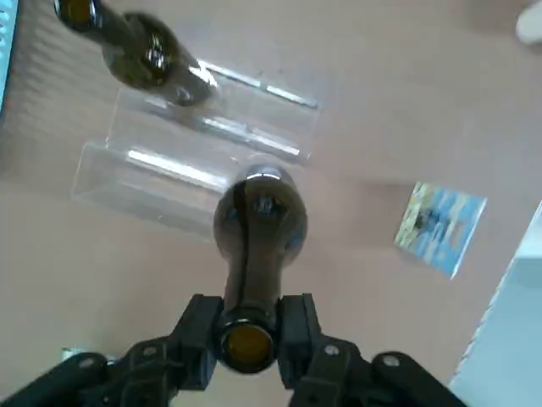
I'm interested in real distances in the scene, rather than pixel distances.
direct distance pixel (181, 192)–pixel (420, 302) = 20.0 in
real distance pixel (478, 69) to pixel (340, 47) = 9.8 in
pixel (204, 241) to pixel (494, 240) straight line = 21.9 in
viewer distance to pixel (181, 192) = 22.8 in
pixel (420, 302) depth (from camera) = 25.5 in
